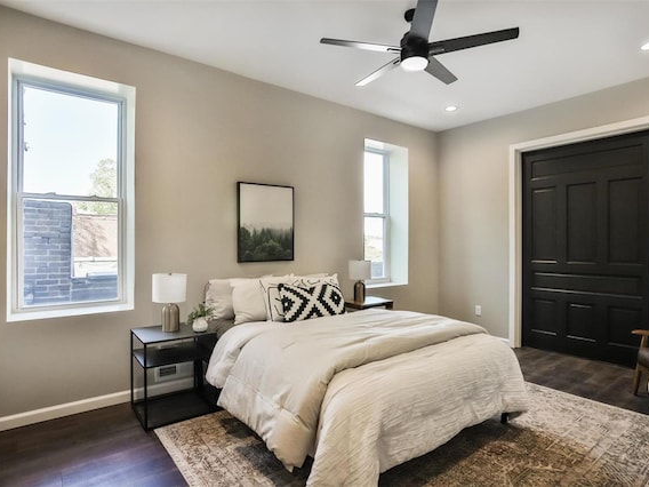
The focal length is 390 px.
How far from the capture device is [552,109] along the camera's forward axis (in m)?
4.26

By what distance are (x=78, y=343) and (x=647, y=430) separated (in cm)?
404

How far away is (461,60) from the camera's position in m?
3.28

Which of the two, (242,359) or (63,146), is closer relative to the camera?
(242,359)

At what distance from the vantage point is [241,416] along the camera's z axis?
234 centimetres

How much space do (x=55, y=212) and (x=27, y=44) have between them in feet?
3.86

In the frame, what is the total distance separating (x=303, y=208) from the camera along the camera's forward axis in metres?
4.12

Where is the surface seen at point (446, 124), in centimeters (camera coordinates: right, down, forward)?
(162, -159, 508)

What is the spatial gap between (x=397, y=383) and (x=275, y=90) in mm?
3101

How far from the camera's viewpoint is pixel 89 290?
314 centimetres

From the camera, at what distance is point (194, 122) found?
3413 mm

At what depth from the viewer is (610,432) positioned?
251cm

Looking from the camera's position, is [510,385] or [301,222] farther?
[301,222]

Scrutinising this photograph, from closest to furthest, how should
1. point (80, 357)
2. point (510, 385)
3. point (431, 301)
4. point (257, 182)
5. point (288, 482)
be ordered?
point (288, 482) → point (510, 385) → point (80, 357) → point (257, 182) → point (431, 301)

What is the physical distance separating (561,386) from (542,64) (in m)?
2.85

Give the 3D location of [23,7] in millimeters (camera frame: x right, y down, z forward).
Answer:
(-2026, -1590, 2661)

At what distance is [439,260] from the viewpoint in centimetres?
545

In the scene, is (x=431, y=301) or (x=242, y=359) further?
(x=431, y=301)

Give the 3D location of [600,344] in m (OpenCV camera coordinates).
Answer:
(2.95, 1.08, 4.03)

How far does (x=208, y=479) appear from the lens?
6.80 feet

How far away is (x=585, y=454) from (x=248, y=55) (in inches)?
147

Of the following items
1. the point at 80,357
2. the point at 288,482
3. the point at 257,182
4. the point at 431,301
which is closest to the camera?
the point at 288,482

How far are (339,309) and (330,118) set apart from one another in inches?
87.4
